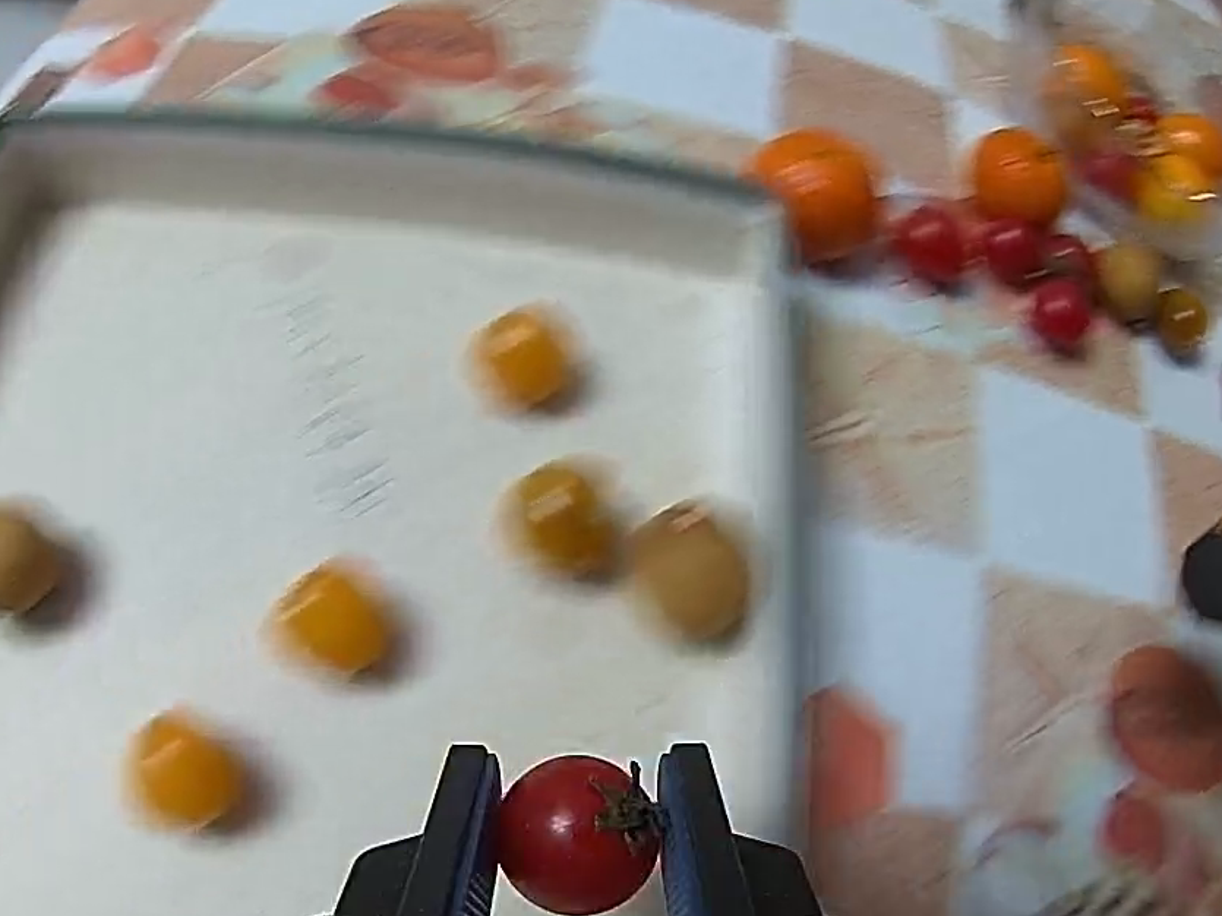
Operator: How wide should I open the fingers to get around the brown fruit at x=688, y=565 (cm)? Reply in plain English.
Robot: To fit around the brown fruit at x=688, y=565, the fingers should spread 2.1 centimetres.
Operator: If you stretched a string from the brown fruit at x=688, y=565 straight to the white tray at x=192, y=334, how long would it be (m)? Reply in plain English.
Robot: Taking depth into account, the brown fruit at x=688, y=565 and the white tray at x=192, y=334 are 0.132 metres apart.
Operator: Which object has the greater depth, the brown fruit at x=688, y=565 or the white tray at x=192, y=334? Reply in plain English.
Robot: In terms of distance to the camera, between the brown fruit at x=688, y=565 and the white tray at x=192, y=334 the larger belongs to the white tray.
